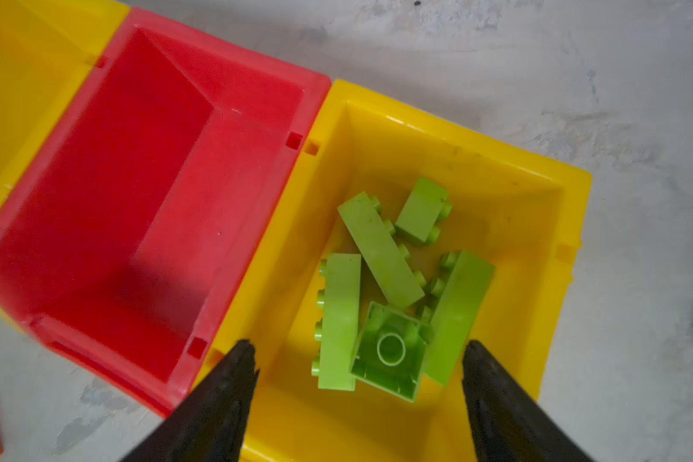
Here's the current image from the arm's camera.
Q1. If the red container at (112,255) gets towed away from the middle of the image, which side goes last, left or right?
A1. right

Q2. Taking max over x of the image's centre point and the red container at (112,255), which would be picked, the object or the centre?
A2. the centre

